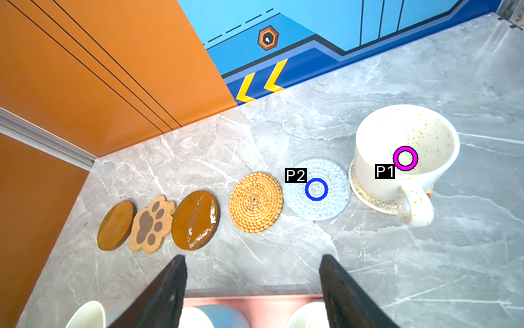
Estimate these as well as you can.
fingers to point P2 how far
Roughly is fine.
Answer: 0.24 m away.
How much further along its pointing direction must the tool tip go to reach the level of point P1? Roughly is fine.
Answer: Roughly 0.18 m.
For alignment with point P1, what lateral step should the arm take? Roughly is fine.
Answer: Close to 0.22 m to the right.
